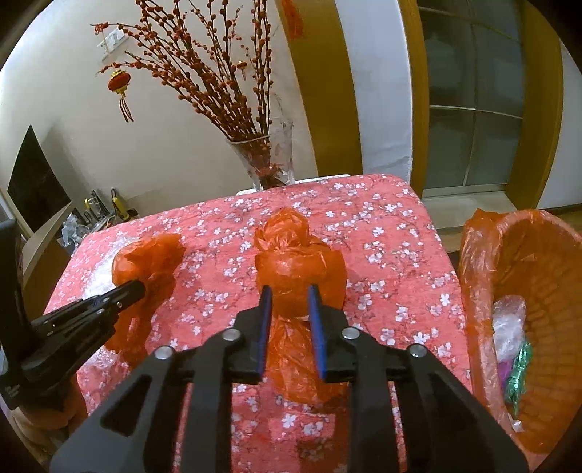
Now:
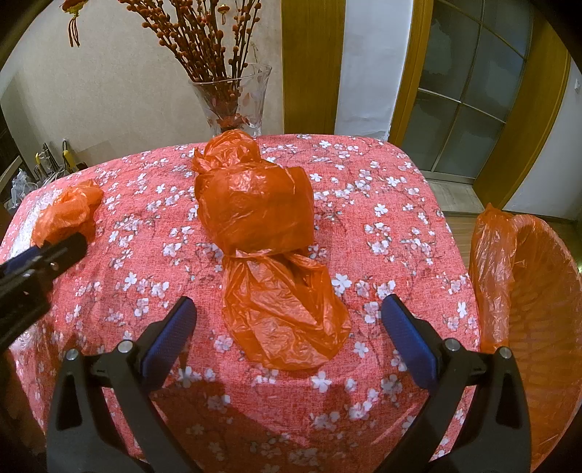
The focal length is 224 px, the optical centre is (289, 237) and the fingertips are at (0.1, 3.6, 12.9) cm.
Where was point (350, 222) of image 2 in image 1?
[353, 243]
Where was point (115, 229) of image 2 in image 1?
[185, 261]
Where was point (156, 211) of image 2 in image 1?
[216, 247]
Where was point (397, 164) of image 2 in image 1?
[395, 192]
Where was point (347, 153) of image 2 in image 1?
[355, 191]
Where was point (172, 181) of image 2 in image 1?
[225, 225]
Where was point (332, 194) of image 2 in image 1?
[341, 225]
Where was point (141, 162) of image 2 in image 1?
[198, 211]
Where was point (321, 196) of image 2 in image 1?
[333, 227]
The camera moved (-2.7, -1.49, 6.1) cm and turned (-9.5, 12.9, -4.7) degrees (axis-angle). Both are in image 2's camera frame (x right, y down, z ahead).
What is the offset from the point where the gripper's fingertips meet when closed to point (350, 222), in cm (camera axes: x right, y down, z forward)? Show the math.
Same point in image 1: (353, 243)
Lens distortion: small
With the camera's turn undone = (353, 243) rotated by (9.5, -12.9, 4.7) degrees = (302, 209)
Parallax in x = 302 - 350 = -48 px
Pixels from centre = 302 - 289 = 13 px
Depth = (focal length * move right - pixels from centre * move ahead) / parallax = (224 * (-2.7) - 13 * 6.1) / (-48) = (-604.8 - 79.3) / (-48) = -684.1 / (-48) = 14.3 cm
Right of the camera = (x - centre x) * depth / focal length = (350 - 289) * 14.3 / 224 = 3.9 cm
Down from the camera = (y - centre y) * depth / focal length = (222 - 237) * 14.3 / 224 = -1.0 cm
Offset = (right, down, depth) - fingertips = (3.9, -1.0, 14.3) - (0.1, 3.6, 12.9) = (3.8, -4.6, 1.4) cm
Between the fingers? no
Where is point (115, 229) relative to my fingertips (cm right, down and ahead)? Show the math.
Same point in image 1: (185, 261)
Lens distortion: too large to triangulate
Depth by eye: about 14.3 cm
Right of the camera: about -14.3 cm
Down from the camera: about -0.6 cm
Offset = (right, down, depth) - fingertips = (-14.3, -0.6, 14.3) - (0.1, 3.6, 12.9) = (-14.4, -4.2, 1.4) cm
Between the fingers? no
